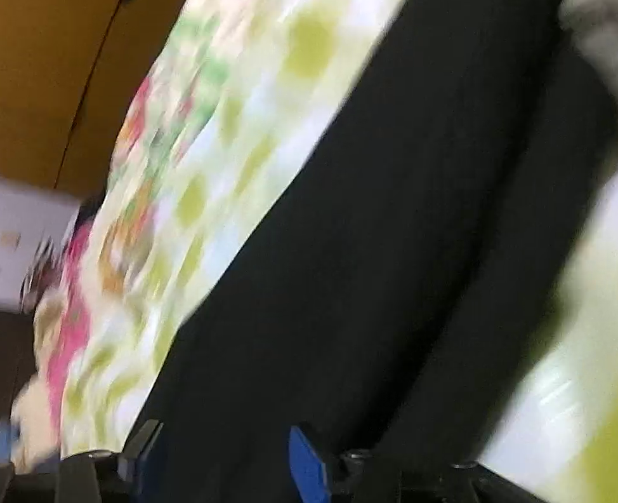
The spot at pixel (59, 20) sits 1.70 meters from the camera.
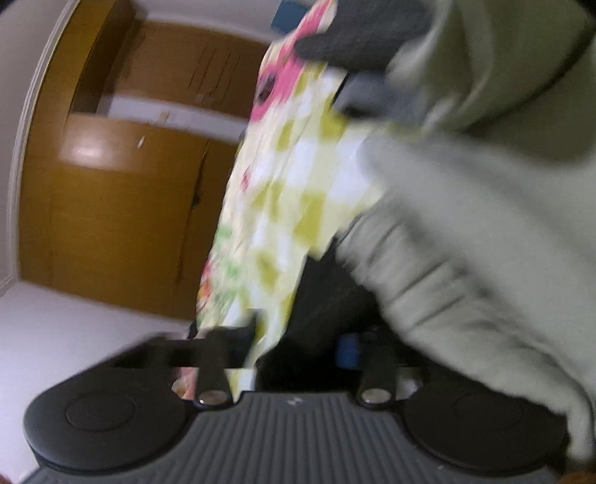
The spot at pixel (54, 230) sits 1.80 meters from the camera.
